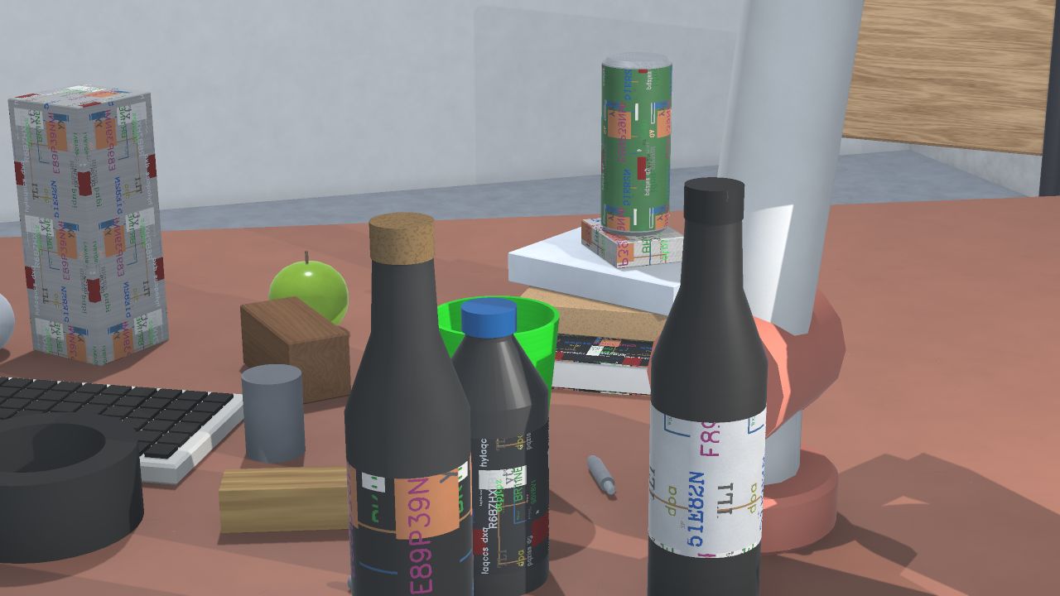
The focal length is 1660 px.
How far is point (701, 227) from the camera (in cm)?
82.0
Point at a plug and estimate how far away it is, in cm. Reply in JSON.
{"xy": [601, 474], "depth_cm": 103.5}
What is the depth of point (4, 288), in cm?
145.4
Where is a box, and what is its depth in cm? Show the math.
Location: (89, 221)
Edges: (77, 85), (106, 363)
Apparent span = √((106 − 77)² + (363 − 85)²) = 280 px
Actual span ≈ 21.3 cm
Depth = focal length × actual span / apparent span = 1660 × 21.3 / 280 = 126.3 cm
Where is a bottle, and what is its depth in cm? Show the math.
Location: (708, 412)
Edges: (651, 385), (766, 388)
Apparent span = √((766 − 651)² + (388 − 385)²) = 115 px
Actual span ≈ 5.8 cm
Depth = focal length × actual span / apparent span = 1660 × 5.8 / 115 = 83.7 cm
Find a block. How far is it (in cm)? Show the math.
Location: (283, 499)
Edges: (282, 468), (284, 531)
Apparent span = √((284 − 282)² + (531 − 468)²) = 63 px
Actual span ≈ 3.8 cm
Depth = focal length × actual span / apparent span = 1660 × 3.8 / 63 = 100.1 cm
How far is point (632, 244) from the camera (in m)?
1.251
